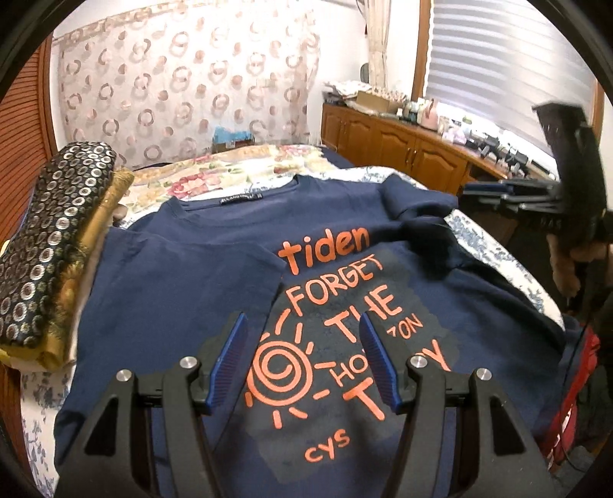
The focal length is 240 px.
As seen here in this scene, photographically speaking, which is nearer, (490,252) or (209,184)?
(490,252)

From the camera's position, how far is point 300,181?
1.158 feet

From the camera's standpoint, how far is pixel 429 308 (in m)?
0.193

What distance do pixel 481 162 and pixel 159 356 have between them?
1.402 metres

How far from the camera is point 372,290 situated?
0.657 feet

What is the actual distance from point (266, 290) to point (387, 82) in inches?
89.70

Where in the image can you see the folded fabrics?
(50, 245)

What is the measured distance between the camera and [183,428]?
0.044 metres

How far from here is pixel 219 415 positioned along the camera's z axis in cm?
12.0

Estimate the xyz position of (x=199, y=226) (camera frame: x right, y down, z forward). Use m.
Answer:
(-0.126, -0.033, 0.263)

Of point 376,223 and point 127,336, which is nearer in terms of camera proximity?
point 127,336

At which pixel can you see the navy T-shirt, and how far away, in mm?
(215,284), 183 mm

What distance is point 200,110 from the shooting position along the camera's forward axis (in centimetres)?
152.3

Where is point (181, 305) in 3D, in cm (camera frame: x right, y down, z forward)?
(-10.3, 4.3, 17.5)

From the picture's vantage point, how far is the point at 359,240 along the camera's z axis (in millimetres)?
238

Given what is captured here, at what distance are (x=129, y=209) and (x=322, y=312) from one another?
1.014 metres

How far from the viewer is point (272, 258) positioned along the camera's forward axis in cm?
19.7

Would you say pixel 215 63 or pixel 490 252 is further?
pixel 215 63

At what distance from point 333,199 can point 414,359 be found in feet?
0.873
